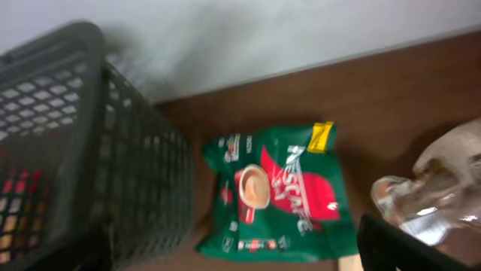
<question>Tapping the basket at (95, 154) on its right edge sends it which way, toward the centre or away from the centre of the image?
1. toward the centre
2. away from the centre</question>
<answer>2</answer>
<question>If the image were flipped top to bottom before planning, on which side, right or left, would the basket at (95, 154) appear?
1. right
2. left</question>
<answer>2</answer>
